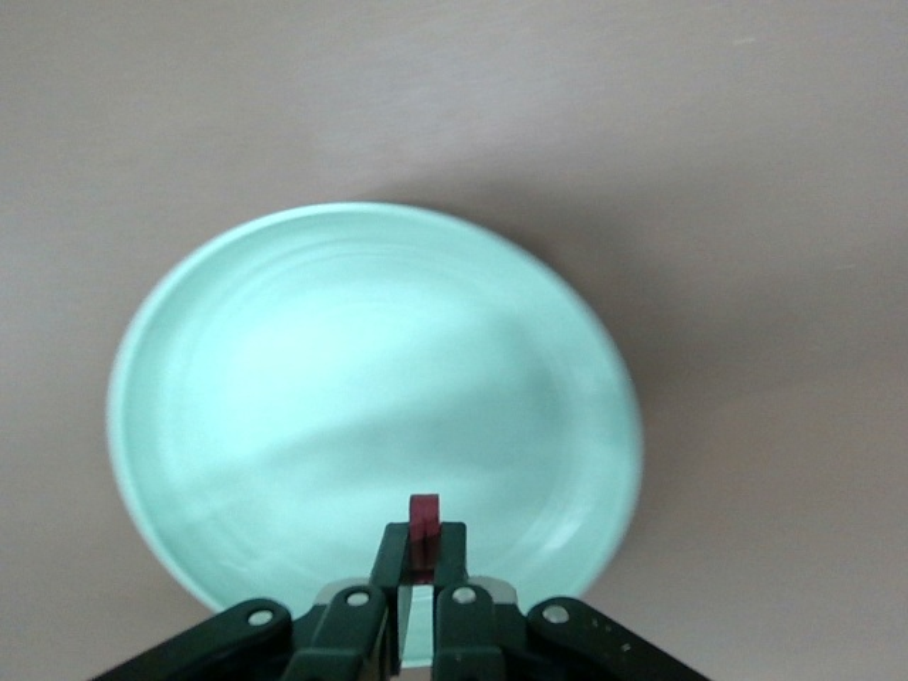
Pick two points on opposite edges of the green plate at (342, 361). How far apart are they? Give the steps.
Actual size ≈ 19.2 cm
Edges: (108, 415), (632, 399)
Apparent size = √((632 − 108)² + (415 − 399)²) = 524 px
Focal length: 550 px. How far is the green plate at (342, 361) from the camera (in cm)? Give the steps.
Depth = focal length × actual size / apparent size = 550 × 19.2 / 524 = 20.2 cm
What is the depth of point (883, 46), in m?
0.183
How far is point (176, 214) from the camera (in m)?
0.205
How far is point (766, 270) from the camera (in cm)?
20.7
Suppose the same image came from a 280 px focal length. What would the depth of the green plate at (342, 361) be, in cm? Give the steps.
Depth = focal length × actual size / apparent size = 280 × 19.2 / 524 = 10.3 cm
